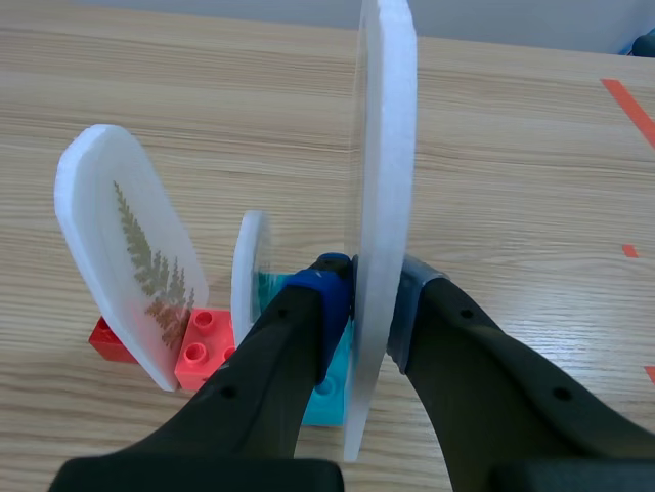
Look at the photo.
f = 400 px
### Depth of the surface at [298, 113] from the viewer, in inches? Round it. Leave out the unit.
13

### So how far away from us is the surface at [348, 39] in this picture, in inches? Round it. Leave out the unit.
16

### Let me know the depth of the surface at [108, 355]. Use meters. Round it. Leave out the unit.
0.18

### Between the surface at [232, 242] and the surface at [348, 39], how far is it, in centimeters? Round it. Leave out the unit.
29

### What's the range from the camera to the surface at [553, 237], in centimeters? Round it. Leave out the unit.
26

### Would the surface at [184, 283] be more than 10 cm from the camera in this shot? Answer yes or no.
yes

